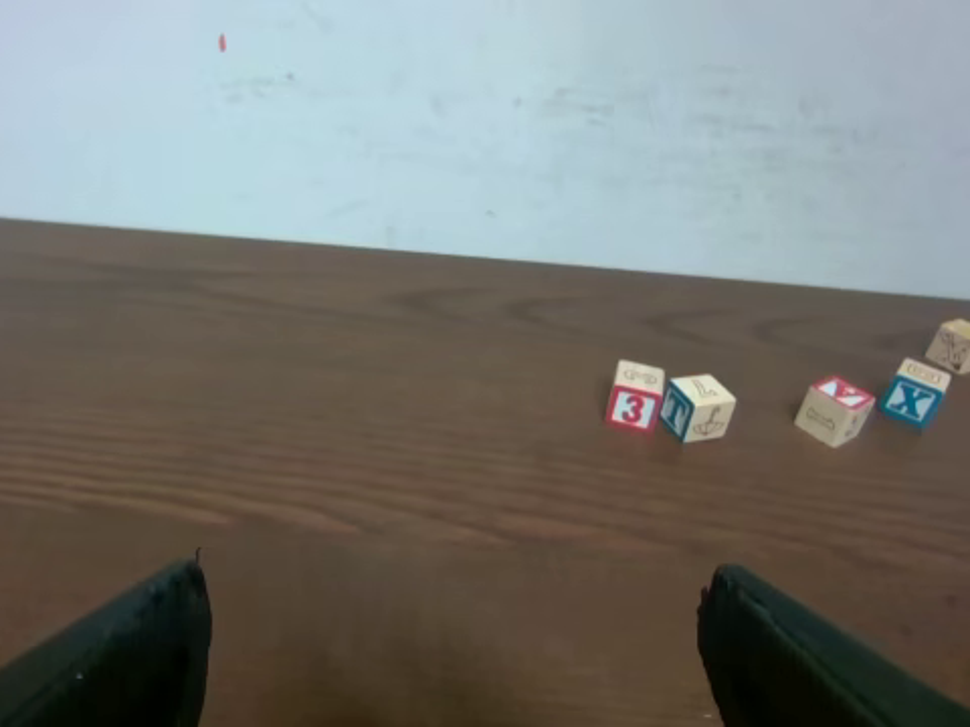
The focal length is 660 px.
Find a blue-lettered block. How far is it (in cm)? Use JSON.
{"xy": [918, 390], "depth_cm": 42.8}
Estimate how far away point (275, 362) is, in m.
0.444
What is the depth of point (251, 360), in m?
0.444
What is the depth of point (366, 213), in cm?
59.1
